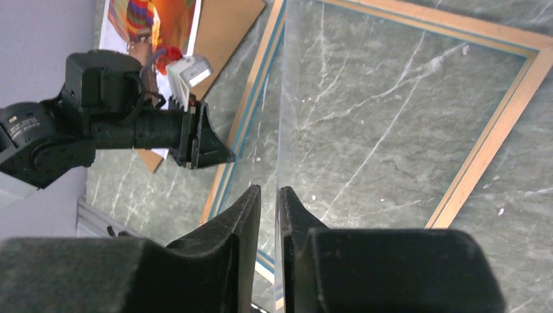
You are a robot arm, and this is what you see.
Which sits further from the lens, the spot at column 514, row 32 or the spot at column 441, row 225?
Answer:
The spot at column 441, row 225.
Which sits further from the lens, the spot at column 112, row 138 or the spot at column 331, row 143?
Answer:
The spot at column 331, row 143.
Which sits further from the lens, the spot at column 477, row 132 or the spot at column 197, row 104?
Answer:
The spot at column 197, row 104.
